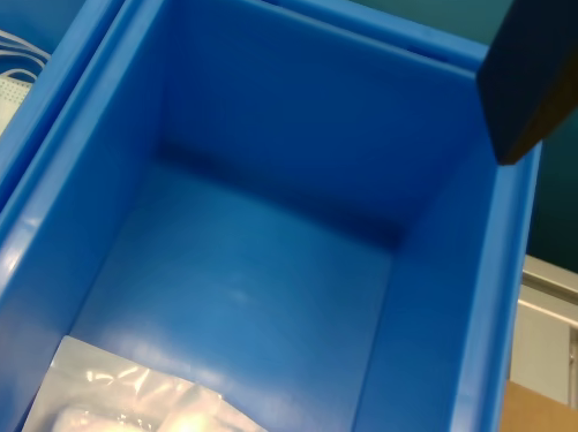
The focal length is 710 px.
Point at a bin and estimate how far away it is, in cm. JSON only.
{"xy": [263, 206], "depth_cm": 37.5}
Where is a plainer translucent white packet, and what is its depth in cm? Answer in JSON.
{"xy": [95, 391], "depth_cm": 30.9}
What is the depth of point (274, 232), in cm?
36.8
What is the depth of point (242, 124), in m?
0.34
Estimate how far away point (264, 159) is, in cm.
36.2
